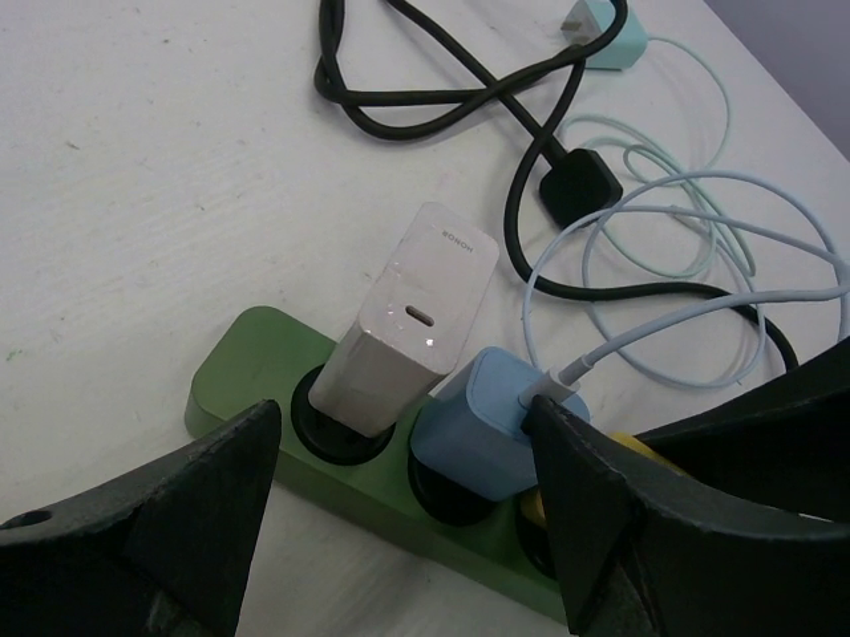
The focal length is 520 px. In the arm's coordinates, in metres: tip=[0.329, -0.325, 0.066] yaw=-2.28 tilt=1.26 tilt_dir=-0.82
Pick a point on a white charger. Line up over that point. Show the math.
White charger: at (405, 325)
Going straight down, the gripper lands at: (404, 408)
Error right in the image ≈ -0.006 m
Error up in the image ≈ 0.016 m
Image right, in the arm's axes = (cos(yaw), sin(yaw)) = (cos(-2.28), sin(-2.28)) = (-0.651, -0.759)
Image up, in the arm's axes = (-sin(yaw), cos(yaw)) = (0.759, -0.651)
Move = error right × image right + error up × image up = -0.006 × (-0.651, -0.759) + 0.016 × (0.759, -0.651) = (0.016, -0.006) m
New position = tip + move = (0.329, -0.325) + (0.016, -0.006) = (0.345, -0.331) m
Distance to move = √(0.016² + (-0.006)²) = 0.017 m
Lined up to begin with (within 0.02 m)? 0.017 < 0.02, so yes
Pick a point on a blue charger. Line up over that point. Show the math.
Blue charger: at (484, 426)
Going straight down, the gripper lands at: (404, 408)
Error right in the image ≈ 0.022 m
Error up in the image ≈ -0.005 m
Image right, in the arm's axes = (cos(yaw), sin(yaw)) = (cos(-2.28), sin(-2.28)) = (-0.651, -0.759)
Image up, in the arm's axes = (-sin(yaw), cos(yaw)) = (0.759, -0.651)
Move = error right × image right + error up × image up = 0.022 × (-0.651, -0.759) + (-0.005) × (0.759, -0.651) = (-0.018, -0.013) m
New position = tip + move = (0.329, -0.325) + (-0.018, -0.013) = (0.311, -0.338) m
Distance to move = √((-0.018)² + (-0.013)²) = 0.022 m
Lined up to begin with (within 0.02 m)? 0.022 ≥ 0.02, so no
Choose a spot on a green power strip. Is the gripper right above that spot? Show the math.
Green power strip: at (246, 380)
Going straight down, the gripper lands at: (404, 408)
Error right in the image ≈ -0.044 m
Error up in the image ≈ 0.014 m
Image right, in the arm's axes = (cos(yaw), sin(yaw)) = (cos(-2.28), sin(-2.28)) = (-0.651, -0.759)
Image up, in the arm's axes = (-sin(yaw), cos(yaw)) = (0.759, -0.651)
Move = error right × image right + error up × image up = -0.044 × (-0.651, -0.759) + 0.014 × (0.759, -0.651) = (0.039, 0.024) m
New position = tip + move = (0.329, -0.325) + (0.039, 0.024) = (0.368, -0.301) m
Distance to move = √(0.039² + 0.024²) = 0.046 m
Lined up (within 0.02 m)? 0.046 ≥ 0.02, so no
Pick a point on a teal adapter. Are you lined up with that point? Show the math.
Teal adapter: at (624, 51)
Going straight down, the gripper lands at: (404, 408)
Error right in the image ≈ 0.168 m
Error up in the image ≈ 0.274 m
Image right, in the arm's axes = (cos(yaw), sin(yaw)) = (cos(-2.28), sin(-2.28)) = (-0.651, -0.759)
Image up, in the arm's axes = (-sin(yaw), cos(yaw)) = (0.759, -0.651)
Move = error right × image right + error up × image up = 0.168 × (-0.651, -0.759) + 0.274 × (0.759, -0.651) = (0.099, -0.306) m
New position = tip + move = (0.329, -0.325) + (0.099, -0.306) = (0.428, -0.631) m
Distance to move = √(0.099² + (-0.306)²) = 0.322 m
Lined up (within 0.02 m)? 0.322 ≥ 0.02, so no
